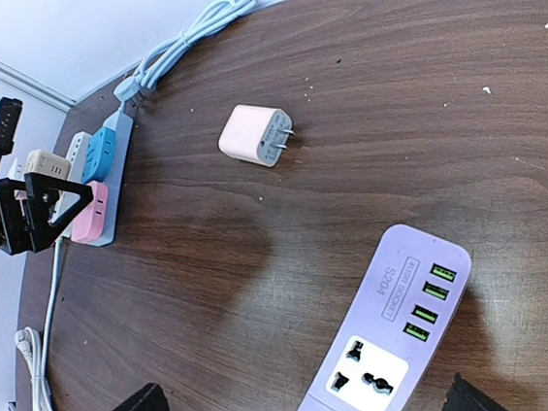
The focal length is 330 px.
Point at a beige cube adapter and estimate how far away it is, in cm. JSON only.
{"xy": [256, 131], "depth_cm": 23.0}
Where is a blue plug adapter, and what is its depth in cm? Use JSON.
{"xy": [101, 148], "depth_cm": 31.4}
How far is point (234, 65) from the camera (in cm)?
31.0
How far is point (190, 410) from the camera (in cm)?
23.4
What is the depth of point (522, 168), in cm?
16.4
